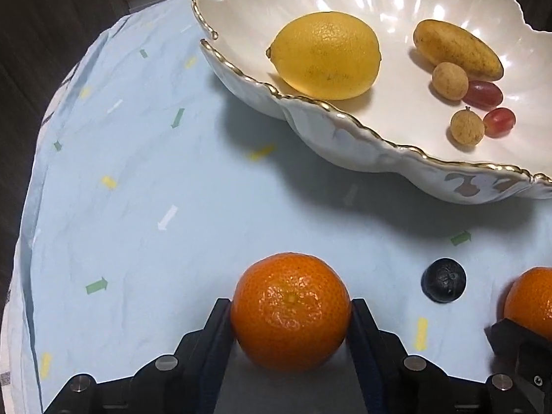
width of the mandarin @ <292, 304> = 4.2 centimeters.
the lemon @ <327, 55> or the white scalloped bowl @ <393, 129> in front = The lemon.
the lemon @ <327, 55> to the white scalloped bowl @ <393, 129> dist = 5.9 centimeters.
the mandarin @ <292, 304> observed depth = 9.9 centimeters.
